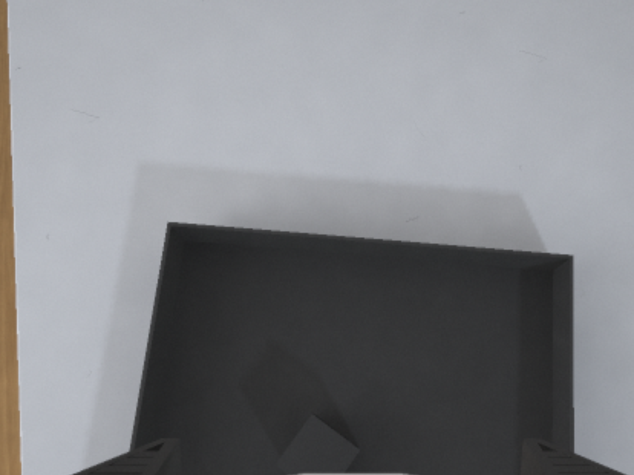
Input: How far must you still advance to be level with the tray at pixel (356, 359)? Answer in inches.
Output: About 7.8in along the axis.
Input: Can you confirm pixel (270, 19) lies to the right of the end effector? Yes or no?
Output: no
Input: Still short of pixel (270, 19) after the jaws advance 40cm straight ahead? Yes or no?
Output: no
